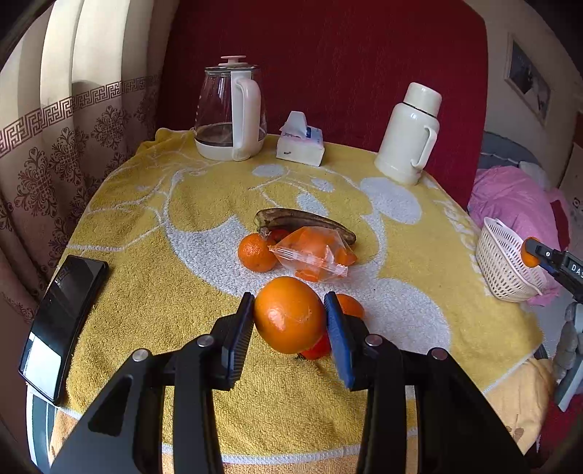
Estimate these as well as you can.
the orange grip opening (m) = 0.040
the worktop range from camera (m) = 0.181
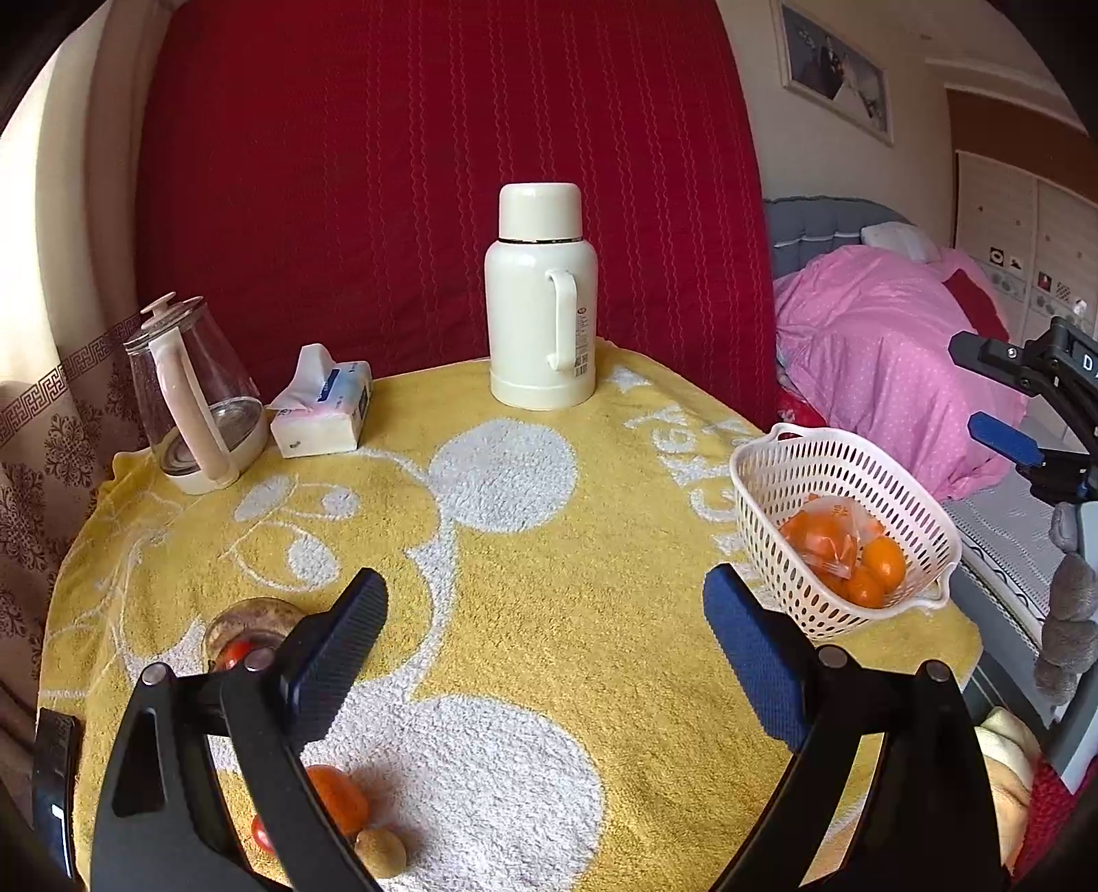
the white thermos range from camera (m) = 0.393
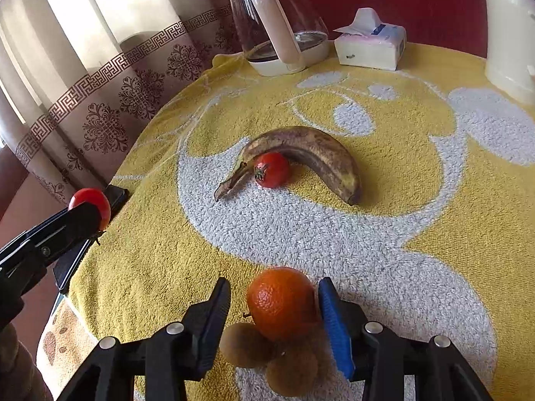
the orange range from camera (m) = 0.106
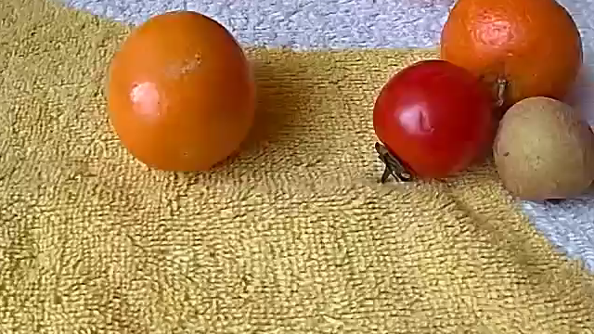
the yellow towel range from camera (m) = 0.120
